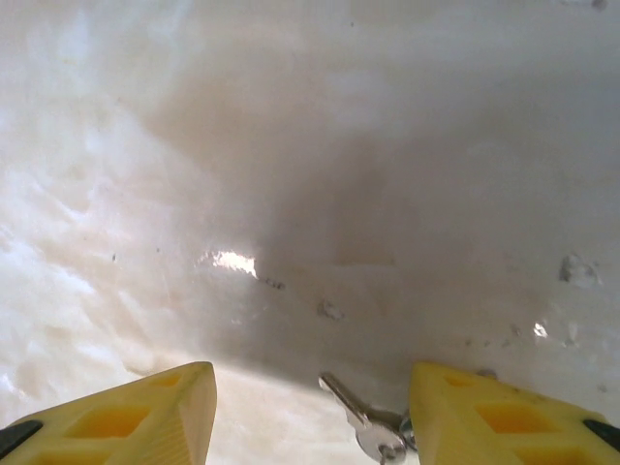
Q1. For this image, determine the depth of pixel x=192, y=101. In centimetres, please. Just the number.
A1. 9.2

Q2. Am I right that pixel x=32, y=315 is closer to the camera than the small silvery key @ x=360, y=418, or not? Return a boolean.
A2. False

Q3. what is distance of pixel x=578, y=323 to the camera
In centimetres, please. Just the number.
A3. 8.0

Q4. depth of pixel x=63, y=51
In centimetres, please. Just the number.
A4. 9.9

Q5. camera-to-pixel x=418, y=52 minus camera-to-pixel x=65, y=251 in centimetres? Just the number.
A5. -4.1

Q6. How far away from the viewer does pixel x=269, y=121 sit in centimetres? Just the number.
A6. 8.8

